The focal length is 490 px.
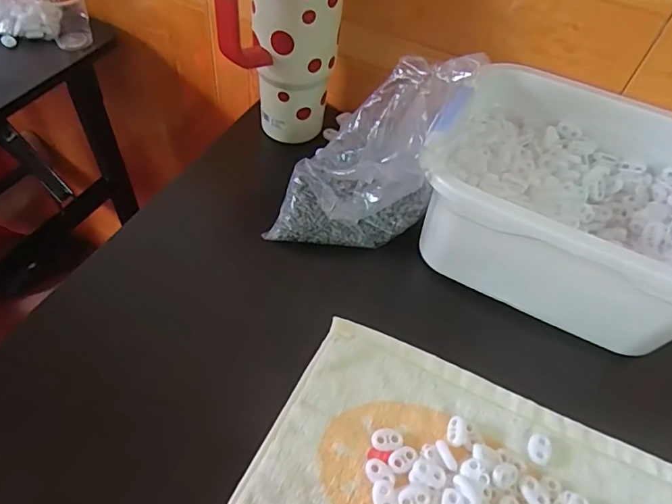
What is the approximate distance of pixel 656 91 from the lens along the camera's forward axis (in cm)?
43.6

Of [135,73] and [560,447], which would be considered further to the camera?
[135,73]

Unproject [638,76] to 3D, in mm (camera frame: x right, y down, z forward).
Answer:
(256, -149, 434)

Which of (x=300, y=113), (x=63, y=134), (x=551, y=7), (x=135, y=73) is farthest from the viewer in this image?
(x=63, y=134)

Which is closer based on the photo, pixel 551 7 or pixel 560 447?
pixel 560 447

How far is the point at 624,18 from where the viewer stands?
409mm

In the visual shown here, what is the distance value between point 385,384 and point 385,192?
15.2 cm

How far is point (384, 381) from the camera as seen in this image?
0.383 metres

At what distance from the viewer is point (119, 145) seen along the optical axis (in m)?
0.784

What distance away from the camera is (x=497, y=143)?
1.466ft

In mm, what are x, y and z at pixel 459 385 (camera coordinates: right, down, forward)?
(96, 104, 389)

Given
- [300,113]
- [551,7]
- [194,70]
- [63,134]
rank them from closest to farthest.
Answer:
[551,7] → [300,113] → [194,70] → [63,134]

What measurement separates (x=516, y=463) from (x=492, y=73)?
1.076ft

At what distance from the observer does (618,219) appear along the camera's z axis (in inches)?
18.05

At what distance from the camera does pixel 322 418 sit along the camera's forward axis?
359 millimetres

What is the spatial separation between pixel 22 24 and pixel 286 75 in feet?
1.450

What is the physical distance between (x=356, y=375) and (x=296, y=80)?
290mm

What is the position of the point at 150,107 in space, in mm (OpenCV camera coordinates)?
(-313, -243, 802)

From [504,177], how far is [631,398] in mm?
238

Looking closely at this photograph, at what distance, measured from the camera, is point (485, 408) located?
38.1 cm

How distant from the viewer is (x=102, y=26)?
0.659 metres

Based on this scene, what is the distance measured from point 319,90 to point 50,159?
0.884 meters
